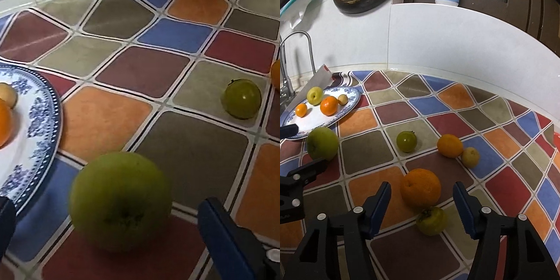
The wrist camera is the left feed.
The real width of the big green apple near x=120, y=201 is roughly 5 cm.
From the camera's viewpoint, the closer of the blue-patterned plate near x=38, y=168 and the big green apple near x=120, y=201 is the big green apple.
